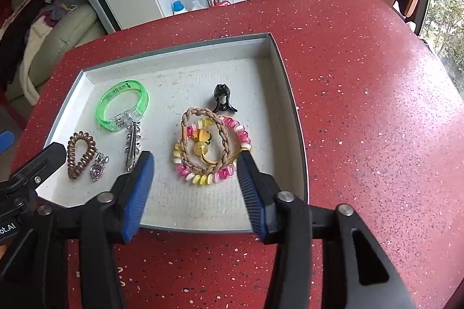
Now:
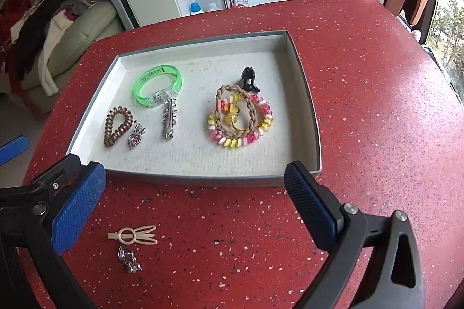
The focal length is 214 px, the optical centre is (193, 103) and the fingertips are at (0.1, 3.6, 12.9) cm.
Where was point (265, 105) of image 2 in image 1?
[242, 131]
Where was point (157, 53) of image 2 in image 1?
[123, 65]
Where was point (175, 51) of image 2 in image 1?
[142, 62]
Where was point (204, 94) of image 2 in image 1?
[172, 115]
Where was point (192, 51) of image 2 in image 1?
[161, 61]
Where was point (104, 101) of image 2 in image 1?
[69, 123]
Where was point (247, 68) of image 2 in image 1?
[219, 85]
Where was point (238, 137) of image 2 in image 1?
[209, 173]
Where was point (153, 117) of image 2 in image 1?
[116, 144]
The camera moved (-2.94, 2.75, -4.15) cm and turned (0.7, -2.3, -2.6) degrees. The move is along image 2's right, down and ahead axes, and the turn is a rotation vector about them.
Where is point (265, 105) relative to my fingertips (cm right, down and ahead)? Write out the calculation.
In image 1: (242, 131)
Lens distortion: small
Without the rotation = (242, 131) rotated by (-0.7, 2.3, 2.6) degrees = (250, 136)
Disparity in y = 136 - 105 = 31 px
Pixels from centre = 136 - 103 = 33 px
Depth = (focal length * move down - pixels from centre * move ahead) / disparity = (214 * 2.75 - 33 * (-4.15)) / 31 = (588.5 - (-136.95)) / 31 = 725.45 / 31 = 23.4 cm
Right of the camera: about 8.2 cm
Down from the camera: about 0.3 cm
Offset = (right, down, depth) - fingertips = (8.2, 0.3, 23.4) - (0.1, 3.6, 12.9) = (8.1, -3.3, 10.5) cm
Between the fingers? no
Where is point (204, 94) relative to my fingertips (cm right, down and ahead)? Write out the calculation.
In image 1: (172, 115)
Lens distortion: small
Without the rotation = (172, 115) rotated by (-0.7, 2.3, 2.6) degrees = (180, 117)
Disparity in x = 180 - 204 = -24 px
Pixels from centre = 180 - 193 = -13 px
Depth = (focal length * move right - pixels from centre * move ahead) / disparity = (214 * (-2.94) - (-13) * (-4.15)) / (-24) = (-629.16 - 53.95) / (-24) = -683.11 / (-24) = 28.5 cm
Right of the camera = (x - centre x) * depth / focal length = (204 - 193) * 28.5 / 214 = 1.5 cm
Down from the camera = (y - centre y) * depth / focal length = (94 - 103) * 28.5 / 214 = -1.2 cm
Offset = (right, down, depth) - fingertips = (1.5, -1.2, 28.5) - (0.1, 3.6, 12.9) = (1.4, -4.8, 15.6) cm
Between the fingers? no
